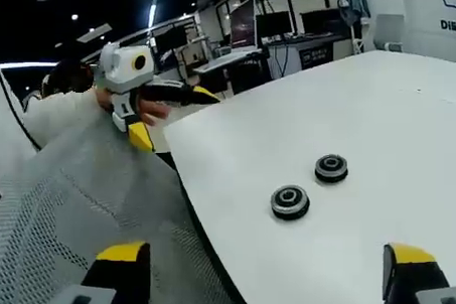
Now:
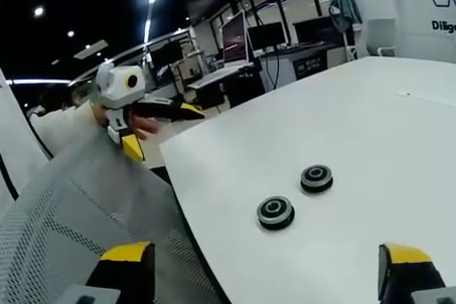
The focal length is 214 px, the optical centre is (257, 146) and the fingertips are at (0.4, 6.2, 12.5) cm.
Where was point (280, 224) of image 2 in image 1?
[295, 214]
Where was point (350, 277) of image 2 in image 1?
[361, 271]
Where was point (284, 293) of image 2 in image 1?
[297, 284]
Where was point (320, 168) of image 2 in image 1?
[336, 158]
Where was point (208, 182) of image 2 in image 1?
[217, 169]
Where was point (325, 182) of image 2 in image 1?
[341, 173]
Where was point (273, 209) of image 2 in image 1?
[288, 198]
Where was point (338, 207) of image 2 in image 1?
[353, 199]
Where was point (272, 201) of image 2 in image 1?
[287, 190]
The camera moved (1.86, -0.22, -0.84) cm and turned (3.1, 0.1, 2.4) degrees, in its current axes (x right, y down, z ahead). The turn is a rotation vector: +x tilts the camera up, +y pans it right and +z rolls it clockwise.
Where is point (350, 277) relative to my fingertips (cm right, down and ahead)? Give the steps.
In image 1: (361, 271)
Lens distortion: too large to triangulate
Depth ≈ 15.6 cm
Right of the camera ≈ 8.6 cm
Down from the camera ≈ 12.0 cm
Offset = (right, down, depth) − fingertips = (8.6, 12.0, 15.6) − (0.4, 6.2, 12.5) = (8.2, 5.8, 3.1) cm
If I closed now, would that point be between the fingertips? no
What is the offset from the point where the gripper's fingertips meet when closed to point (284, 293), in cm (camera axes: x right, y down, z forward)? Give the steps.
In image 1: (297, 284)
Lens distortion: too large to triangulate
Depth ≈ 16.3 cm
Right of the camera ≈ 2.5 cm
Down from the camera ≈ 13.6 cm
Offset = (right, down, depth) − fingertips = (2.5, 13.6, 16.3) − (0.4, 6.2, 12.5) = (2.1, 7.4, 3.8) cm
If I closed now, would that point be between the fingertips? no
